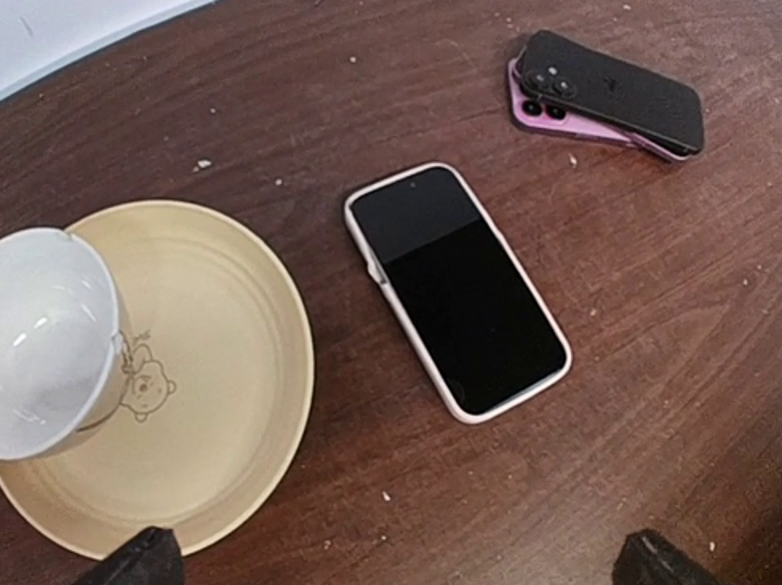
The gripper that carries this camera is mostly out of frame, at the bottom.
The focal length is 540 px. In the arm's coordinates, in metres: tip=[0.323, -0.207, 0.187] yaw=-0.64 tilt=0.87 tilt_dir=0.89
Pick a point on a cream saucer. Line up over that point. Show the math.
Cream saucer: pixel (197, 445)
Where the gripper would land: (382, 546)
Offset right in the picture ≈ -0.097 m
Offset up in the picture ≈ 0.047 m
Picture right, in the arm's axes = (cos(yaw), sin(yaw)) = (cos(-0.64), sin(-0.64)) = (0.802, -0.597)
Picture up, in the arm's axes = (-sin(yaw), cos(yaw)) = (0.597, 0.802)
Move = offset right × picture right + offset up × picture up = -0.097 × (0.802, -0.597) + 0.047 × (0.597, 0.802) = (-0.050, 0.096) m
Target = tip + move = (0.323, -0.207) + (-0.050, 0.096) = (0.273, -0.111) m
Distance to move = √((-0.050)² + 0.096²) = 0.108 m
Lined up already (within 0.02 m)? 0.108 ≥ 0.02, so no
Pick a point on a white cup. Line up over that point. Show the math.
White cup: pixel (26, 368)
Where the gripper would land: (382, 546)
Offset right in the picture ≈ -0.199 m
Offset up in the picture ≈ 0.075 m
Picture right, in the arm's axes = (cos(yaw), sin(yaw)) = (cos(-0.64), sin(-0.64)) = (0.802, -0.597)
Picture up, in the arm's axes = (-sin(yaw), cos(yaw)) = (0.597, 0.802)
Move = offset right × picture right + offset up × picture up = -0.199 × (0.802, -0.597) + 0.075 × (0.597, 0.802) = (-0.115, 0.179) m
Target = tip + move = (0.323, -0.207) + (-0.115, 0.179) = (0.208, -0.028) m
Distance to move = √((-0.115)² + 0.179²) = 0.213 m
Lined up already (within 0.02 m)? 0.213 ≥ 0.02, so no
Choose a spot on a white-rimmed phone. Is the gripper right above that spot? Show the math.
White-rimmed phone: pixel (485, 336)
Where the gripper would land: (382, 546)
Offset right in the picture ≈ 0.055 m
Offset up in the picture ≈ 0.111 m
Picture right, in the arm's axes = (cos(yaw), sin(yaw)) = (cos(-0.64), sin(-0.64)) = (0.802, -0.597)
Picture up, in the arm's axes = (-sin(yaw), cos(yaw)) = (0.597, 0.802)
Move = offset right × picture right + offset up × picture up = 0.055 × (0.802, -0.597) + 0.111 × (0.597, 0.802) = (0.110, 0.056) m
Target = tip + move = (0.323, -0.207) + (0.110, 0.056) = (0.433, -0.151) m
Distance to move = √(0.110² + 0.056²) = 0.123 m
Lined up (within 0.02 m)? 0.123 ≥ 0.02, so no
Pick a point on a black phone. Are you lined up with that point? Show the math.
Black phone: pixel (581, 80)
Where the gripper would land: (382, 546)
Offset right in the picture ≈ 0.139 m
Offset up in the picture ≈ 0.302 m
Picture right, in the arm's axes = (cos(yaw), sin(yaw)) = (cos(-0.64), sin(-0.64)) = (0.802, -0.597)
Picture up, in the arm's axes = (-sin(yaw), cos(yaw)) = (0.597, 0.802)
Move = offset right × picture right + offset up × picture up = 0.139 × (0.802, -0.597) + 0.302 × (0.597, 0.802) = (0.292, 0.159) m
Target = tip + move = (0.323, -0.207) + (0.292, 0.159) = (0.615, -0.048) m
Distance to move = √(0.292² + 0.159²) = 0.332 m
Lined up (within 0.02 m)? 0.332 ≥ 0.02, so no
